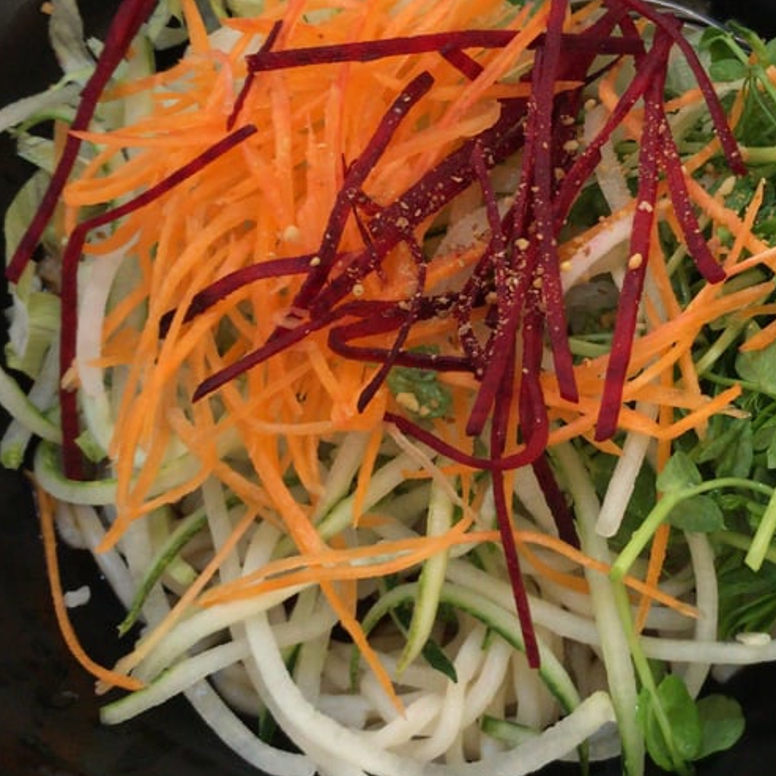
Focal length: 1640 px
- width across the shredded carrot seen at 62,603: 0.2cm
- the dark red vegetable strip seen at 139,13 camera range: 30.6cm
